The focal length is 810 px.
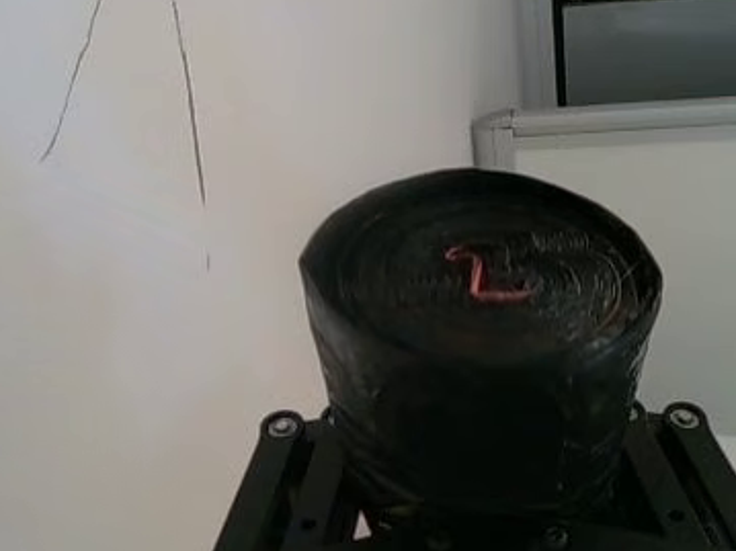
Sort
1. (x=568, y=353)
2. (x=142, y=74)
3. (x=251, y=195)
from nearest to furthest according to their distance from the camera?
(x=568, y=353)
(x=142, y=74)
(x=251, y=195)

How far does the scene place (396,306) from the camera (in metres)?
0.117

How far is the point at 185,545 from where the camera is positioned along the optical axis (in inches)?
12.50

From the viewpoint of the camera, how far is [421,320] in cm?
11.5

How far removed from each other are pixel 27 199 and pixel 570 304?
0.166m

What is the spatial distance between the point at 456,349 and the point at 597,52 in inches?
45.74

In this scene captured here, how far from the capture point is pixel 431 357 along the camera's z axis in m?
0.110

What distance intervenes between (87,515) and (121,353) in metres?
0.051

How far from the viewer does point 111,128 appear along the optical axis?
259 mm

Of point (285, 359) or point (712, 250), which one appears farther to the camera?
point (712, 250)

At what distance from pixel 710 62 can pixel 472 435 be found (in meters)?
1.183

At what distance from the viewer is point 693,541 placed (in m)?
0.127

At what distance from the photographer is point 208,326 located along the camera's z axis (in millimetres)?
322

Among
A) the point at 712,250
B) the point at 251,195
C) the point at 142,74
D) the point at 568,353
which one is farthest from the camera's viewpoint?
the point at 712,250

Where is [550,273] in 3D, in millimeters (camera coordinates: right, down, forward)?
(28, 0, 121)

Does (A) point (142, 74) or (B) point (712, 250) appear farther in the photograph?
(B) point (712, 250)

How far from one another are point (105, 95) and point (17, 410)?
0.316 ft

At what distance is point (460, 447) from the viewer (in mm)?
117

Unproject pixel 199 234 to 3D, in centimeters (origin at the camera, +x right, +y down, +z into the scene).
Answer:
(-6.3, -1.5, 31.3)

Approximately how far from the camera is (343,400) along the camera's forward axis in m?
0.128

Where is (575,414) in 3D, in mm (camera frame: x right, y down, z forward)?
(30, 20, 114)

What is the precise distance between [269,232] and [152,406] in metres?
0.105

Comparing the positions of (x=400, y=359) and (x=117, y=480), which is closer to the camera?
(x=400, y=359)
